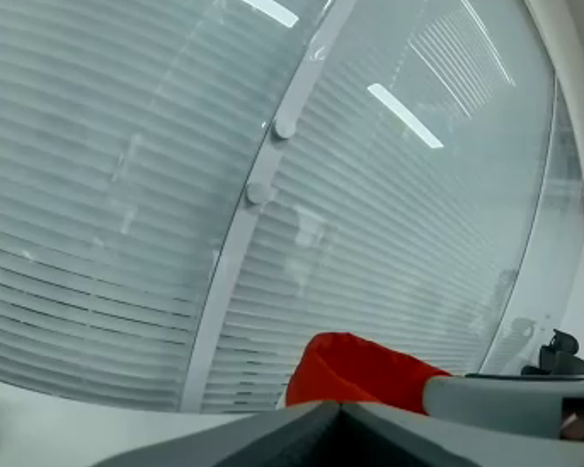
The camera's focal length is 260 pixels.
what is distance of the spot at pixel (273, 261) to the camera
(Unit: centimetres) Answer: Approximately 39.2 centimetres.
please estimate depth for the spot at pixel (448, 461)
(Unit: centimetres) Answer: It's about 4.2 centimetres away.
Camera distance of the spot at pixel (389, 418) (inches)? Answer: It's roughly 2.9 inches from the lens.
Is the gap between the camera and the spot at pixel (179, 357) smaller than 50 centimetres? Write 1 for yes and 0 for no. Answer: 1
